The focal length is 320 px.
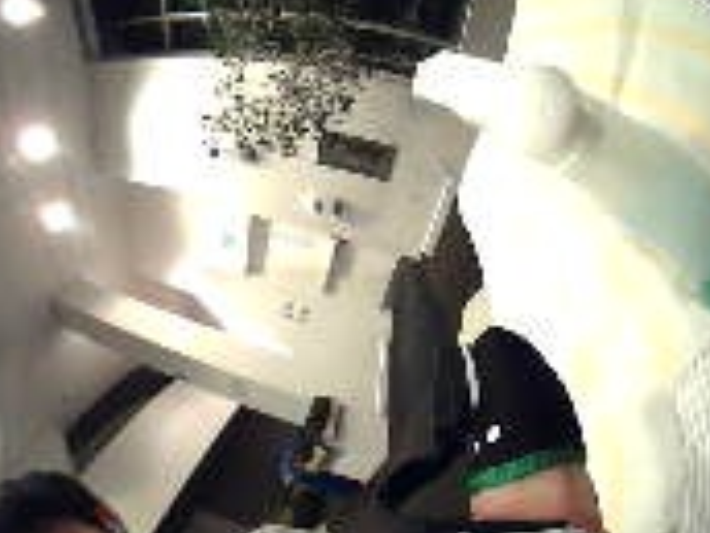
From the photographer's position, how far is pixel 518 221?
0.298 meters

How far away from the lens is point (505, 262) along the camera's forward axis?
0.307 m

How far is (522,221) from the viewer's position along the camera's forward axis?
29.1 centimetres

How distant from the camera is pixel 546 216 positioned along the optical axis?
258 mm

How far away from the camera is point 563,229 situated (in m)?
0.236

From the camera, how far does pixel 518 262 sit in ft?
0.948
